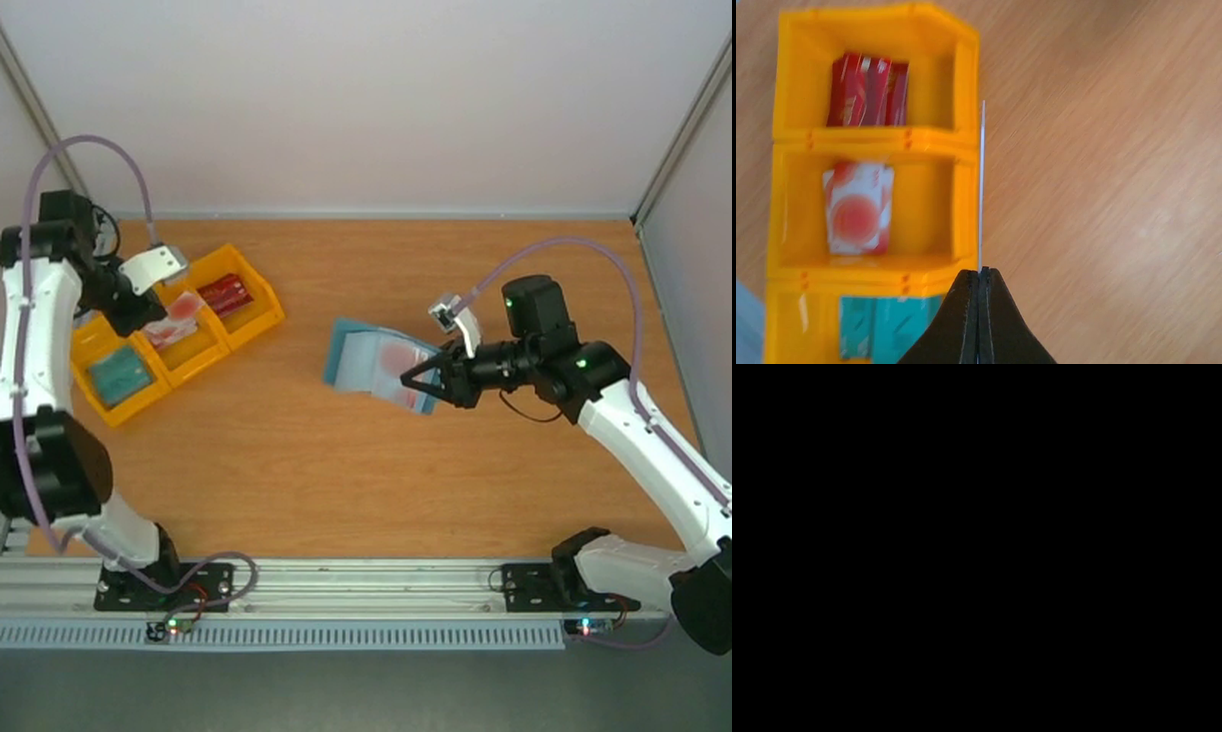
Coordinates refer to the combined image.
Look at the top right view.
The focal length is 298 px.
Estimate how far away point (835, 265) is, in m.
0.263
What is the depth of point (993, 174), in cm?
32.2
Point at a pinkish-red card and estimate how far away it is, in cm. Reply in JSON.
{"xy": [858, 209], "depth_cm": 30.8}
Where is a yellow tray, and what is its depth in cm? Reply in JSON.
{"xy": [964, 152], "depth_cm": 28.1}
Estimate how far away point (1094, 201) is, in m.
0.313
